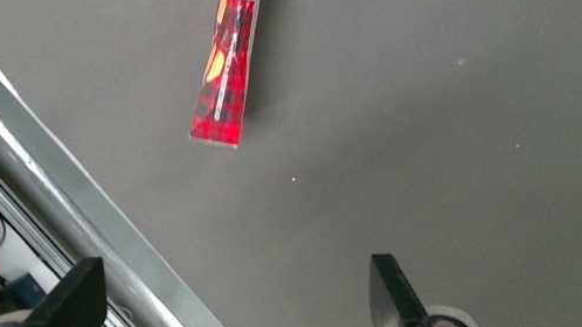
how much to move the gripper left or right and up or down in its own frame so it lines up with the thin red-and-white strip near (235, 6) 0.010 m left, 0.102 m up
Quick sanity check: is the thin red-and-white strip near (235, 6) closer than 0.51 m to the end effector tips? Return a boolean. True
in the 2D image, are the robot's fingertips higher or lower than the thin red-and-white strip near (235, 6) Lower
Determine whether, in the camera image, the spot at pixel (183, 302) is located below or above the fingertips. Below
